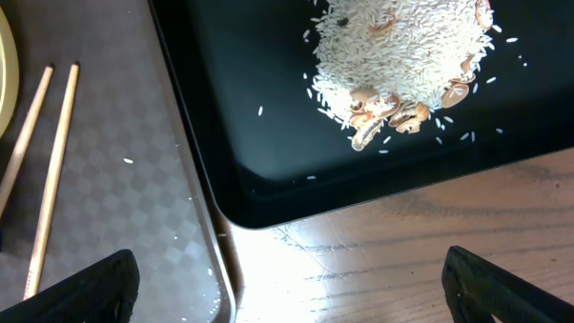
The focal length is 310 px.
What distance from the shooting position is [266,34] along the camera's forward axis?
0.710ft

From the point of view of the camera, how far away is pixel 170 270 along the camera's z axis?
244mm

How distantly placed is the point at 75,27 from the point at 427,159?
0.892 ft

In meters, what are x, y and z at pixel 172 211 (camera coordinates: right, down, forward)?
(-0.089, 0.039, 0.237)

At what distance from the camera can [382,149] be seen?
8.75 inches

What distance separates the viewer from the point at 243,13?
0.21 m

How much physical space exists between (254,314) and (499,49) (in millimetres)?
266

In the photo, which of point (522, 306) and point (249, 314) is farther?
point (249, 314)

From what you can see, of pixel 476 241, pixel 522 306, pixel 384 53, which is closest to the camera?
pixel 522 306

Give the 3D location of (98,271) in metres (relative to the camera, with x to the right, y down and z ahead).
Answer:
(-0.048, 0.028, 0.078)

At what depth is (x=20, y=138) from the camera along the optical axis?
23.6cm

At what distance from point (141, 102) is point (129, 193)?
71 millimetres

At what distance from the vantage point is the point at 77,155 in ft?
0.77

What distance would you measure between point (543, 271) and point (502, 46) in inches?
6.62

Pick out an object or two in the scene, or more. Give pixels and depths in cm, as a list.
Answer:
- rice crumbs (400, 50): 20.8 cm

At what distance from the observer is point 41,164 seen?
23.8 cm

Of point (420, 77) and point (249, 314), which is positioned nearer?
point (420, 77)

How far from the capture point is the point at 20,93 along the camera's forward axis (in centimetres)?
23.1
